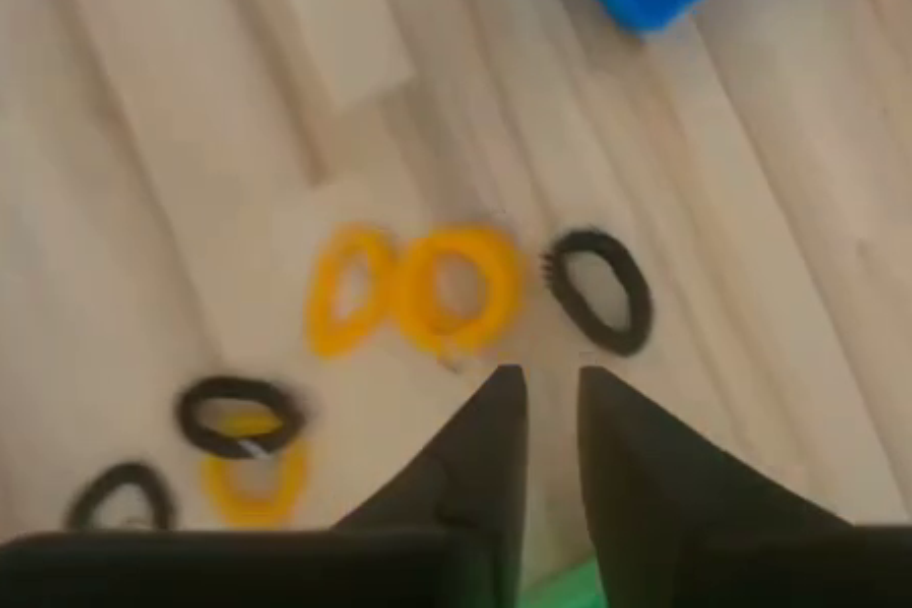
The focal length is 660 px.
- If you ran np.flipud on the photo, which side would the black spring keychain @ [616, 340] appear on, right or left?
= right
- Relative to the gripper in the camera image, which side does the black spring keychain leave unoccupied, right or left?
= left
